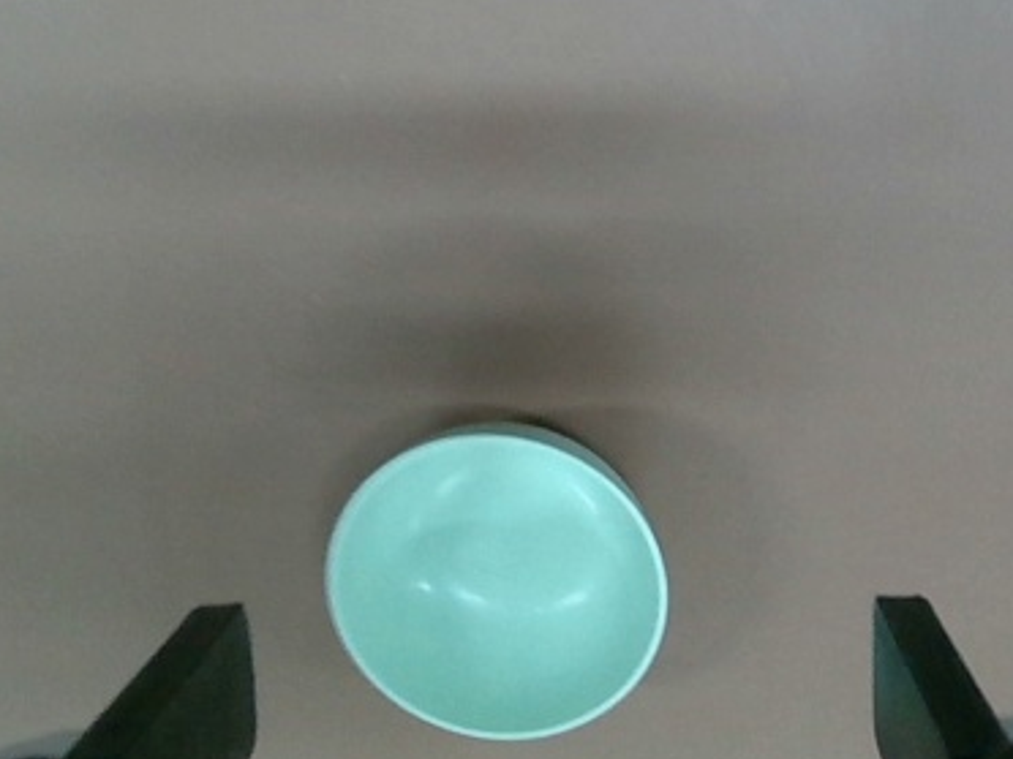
The camera sees the green bowl at a depth of 45.3 centimeters.
In reality, the green bowl is 13.1 centimeters wide.
